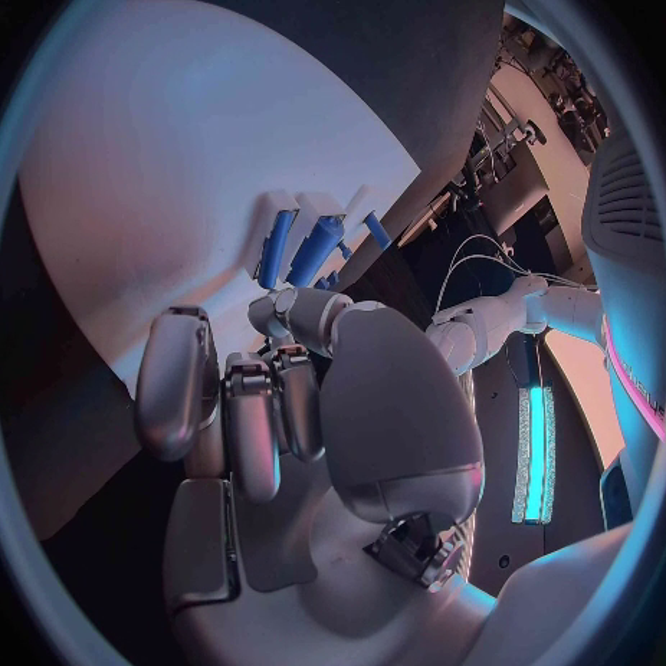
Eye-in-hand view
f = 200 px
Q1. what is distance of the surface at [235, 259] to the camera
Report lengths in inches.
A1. Looks like 4.7 in.

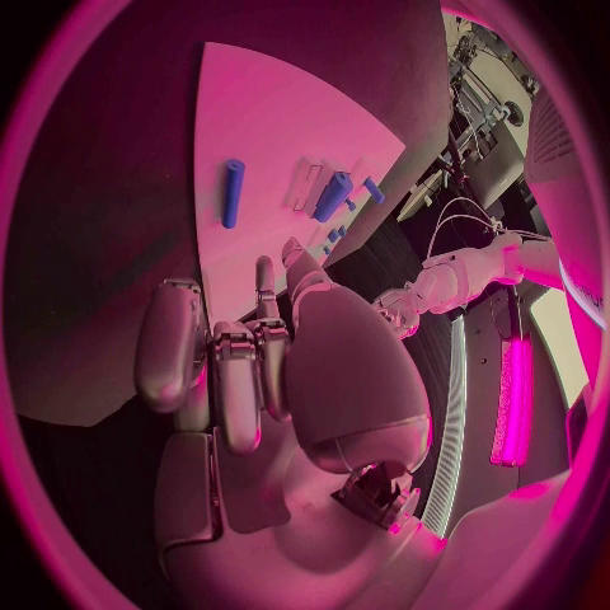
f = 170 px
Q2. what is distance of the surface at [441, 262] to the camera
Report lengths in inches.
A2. Looks like 12.0 in.

